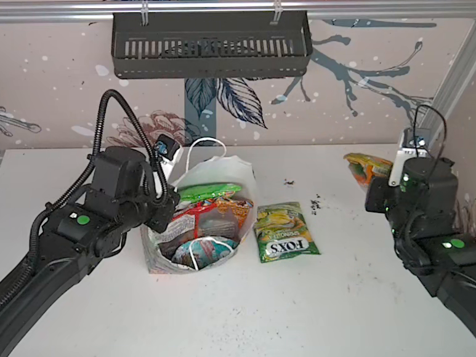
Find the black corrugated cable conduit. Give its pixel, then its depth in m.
(90, 163), 0.600 m
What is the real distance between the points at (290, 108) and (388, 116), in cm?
26.4
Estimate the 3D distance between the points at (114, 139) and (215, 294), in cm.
53.7
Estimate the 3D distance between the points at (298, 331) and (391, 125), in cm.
64.9
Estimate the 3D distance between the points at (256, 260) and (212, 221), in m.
0.17
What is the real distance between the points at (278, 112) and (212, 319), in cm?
57.6
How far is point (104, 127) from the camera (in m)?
0.59
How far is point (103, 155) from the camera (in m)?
0.59
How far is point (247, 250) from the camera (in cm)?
102.3
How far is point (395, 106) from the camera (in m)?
1.18
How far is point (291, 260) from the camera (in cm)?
99.6
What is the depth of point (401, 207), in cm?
61.6
